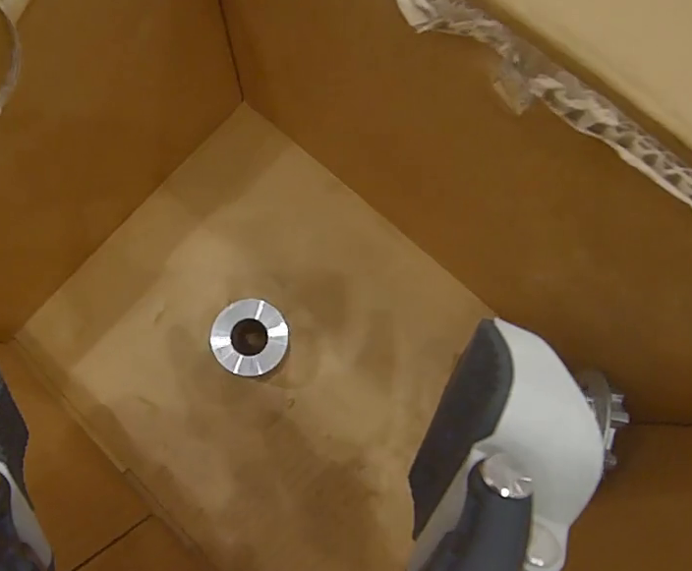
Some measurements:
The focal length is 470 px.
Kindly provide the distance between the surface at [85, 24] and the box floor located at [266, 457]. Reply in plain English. The Euclidean distance from the surface at [85, 24] to the box floor located at [266, 457] measures 9.0 inches.
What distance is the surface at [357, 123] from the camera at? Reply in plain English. Relative to the camera, the surface at [357, 123] sits at a depth of 9.2 inches.
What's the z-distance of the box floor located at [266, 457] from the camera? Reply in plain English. The picture puts the box floor located at [266, 457] at a depth of 10.3 inches.
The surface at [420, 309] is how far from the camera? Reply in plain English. From where the picture was taken, the surface at [420, 309] is about 11.1 inches away.
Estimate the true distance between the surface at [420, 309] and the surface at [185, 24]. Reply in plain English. The distance separating the surface at [420, 309] and the surface at [185, 24] is roughly 7.6 inches.
